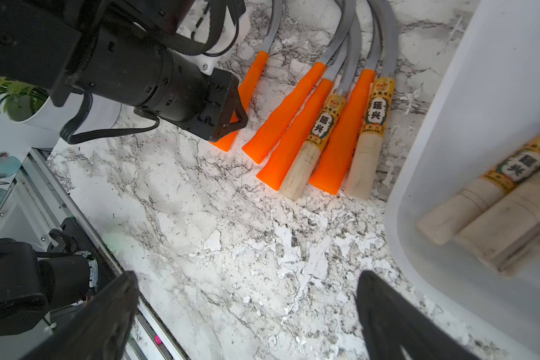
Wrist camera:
Considering only the image's vertical axis, to reach the pale wood handle @ (486, 240), which way does the white storage box @ (499, 97) need to move?
Down
Judging by the image, which way, down or up, should the pale wood handle @ (486, 240) go to reach the orange-handled sickle @ (247, 87)?
Up
Imagine someone sliding the orange-handled sickle @ (247, 87) over to the pale wood handle @ (486, 240). Right or left, in the image?
Right
Suppose the orange-handled sickle @ (247, 87) doesn't move. Would the pale wood handle @ (486, 240) have to travel farther from the camera or closer to the camera to reach it?
Farther
The white storage box @ (499, 97) is fixed in place; which horizontal direction should the orange-handled sickle @ (247, 87) be shifted to reach it?
Right
